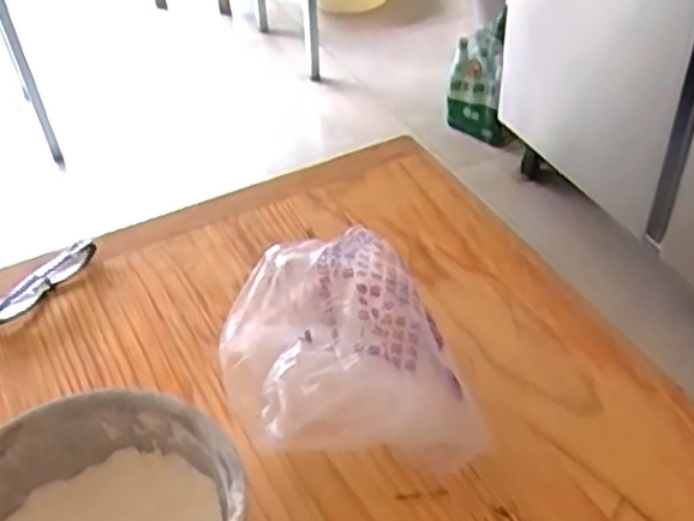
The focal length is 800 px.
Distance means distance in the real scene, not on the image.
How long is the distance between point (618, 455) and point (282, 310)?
338 millimetres

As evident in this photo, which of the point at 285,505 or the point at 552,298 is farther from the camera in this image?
the point at 552,298

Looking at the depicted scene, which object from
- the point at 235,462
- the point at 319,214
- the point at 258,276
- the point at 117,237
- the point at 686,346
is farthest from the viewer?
the point at 686,346

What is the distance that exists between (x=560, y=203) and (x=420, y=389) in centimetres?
162.8

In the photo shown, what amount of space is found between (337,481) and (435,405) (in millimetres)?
106

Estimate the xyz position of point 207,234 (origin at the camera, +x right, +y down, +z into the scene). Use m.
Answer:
(-0.194, -0.036, 1.110)

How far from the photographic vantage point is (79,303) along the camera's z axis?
3.430ft

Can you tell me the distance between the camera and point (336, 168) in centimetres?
112.2

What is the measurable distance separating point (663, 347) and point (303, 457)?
4.159 feet

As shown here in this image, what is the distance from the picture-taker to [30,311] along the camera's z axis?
3.286 feet

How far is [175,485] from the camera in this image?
68.7 cm

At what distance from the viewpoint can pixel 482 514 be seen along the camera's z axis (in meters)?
0.655

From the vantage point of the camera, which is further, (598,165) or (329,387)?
(598,165)

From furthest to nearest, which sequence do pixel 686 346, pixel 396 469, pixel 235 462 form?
pixel 686 346 → pixel 396 469 → pixel 235 462

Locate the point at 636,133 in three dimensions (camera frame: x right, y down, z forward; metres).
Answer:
(0.687, -0.300, 1.887)

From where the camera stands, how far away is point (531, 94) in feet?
7.566

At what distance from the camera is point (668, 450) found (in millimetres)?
689

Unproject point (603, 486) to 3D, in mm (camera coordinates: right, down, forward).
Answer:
(215, 190, 664)

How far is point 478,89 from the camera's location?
2533 millimetres

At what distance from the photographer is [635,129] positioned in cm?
189.6

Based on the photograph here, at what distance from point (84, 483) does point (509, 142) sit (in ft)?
6.919

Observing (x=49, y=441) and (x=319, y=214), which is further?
(x=319, y=214)

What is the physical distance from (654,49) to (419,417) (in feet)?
4.580
